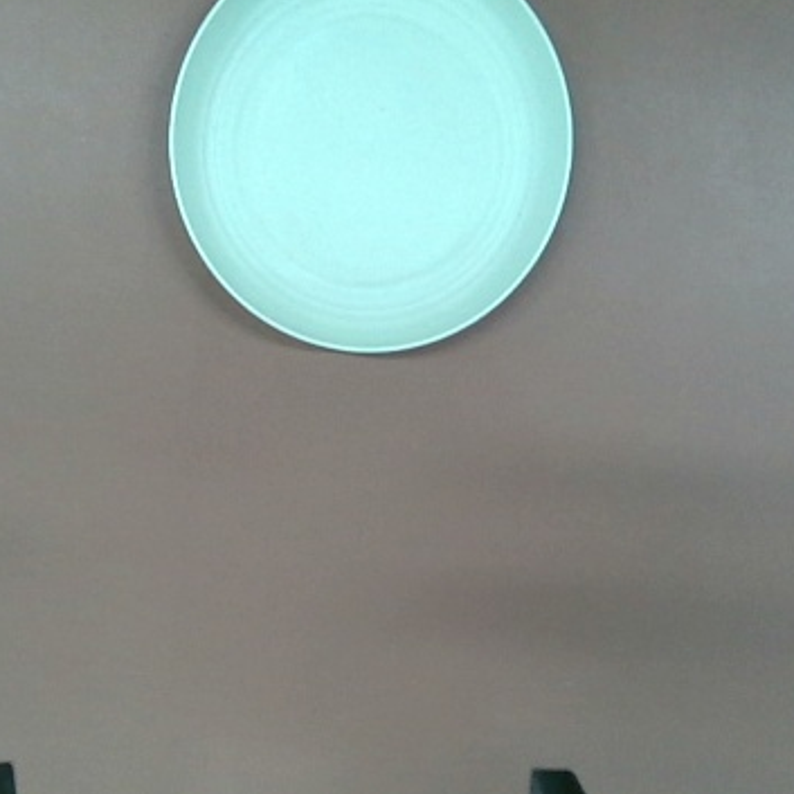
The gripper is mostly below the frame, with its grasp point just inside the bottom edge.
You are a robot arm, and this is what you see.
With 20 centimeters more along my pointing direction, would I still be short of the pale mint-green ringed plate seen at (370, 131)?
yes
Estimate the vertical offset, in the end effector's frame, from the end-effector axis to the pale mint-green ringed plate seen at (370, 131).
up: 21.4 centimeters
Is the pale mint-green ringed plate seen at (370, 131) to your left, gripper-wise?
no
